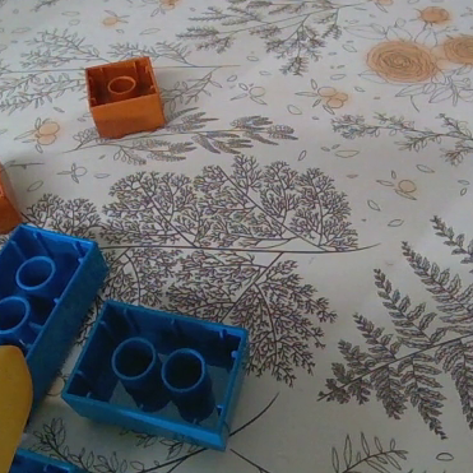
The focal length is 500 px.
<question>To shrink the gap between the small blue brick @ (158, 372) and the longer blue brick @ (18, 301), which way in the picture should the small blue brick @ (158, 372) be slid, right or left?</question>
<answer>left</answer>
<question>If a robot asked for the item further right, in the camera's view, chose wrongly, which did it take, the small blue brick @ (158, 372) or the longer blue brick @ (18, 301)?</question>
<answer>the longer blue brick</answer>
